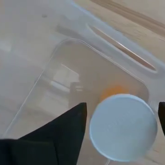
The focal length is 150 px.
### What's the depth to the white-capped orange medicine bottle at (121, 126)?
Roughly 9.5 centimeters.

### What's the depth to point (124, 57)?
Roughly 15.9 centimeters.

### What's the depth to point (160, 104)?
Roughly 9.5 centimeters.

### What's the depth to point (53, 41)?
Roughly 17.1 centimeters.

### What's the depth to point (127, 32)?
Roughly 15.6 centimeters.

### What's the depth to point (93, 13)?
Roughly 16.0 centimeters.

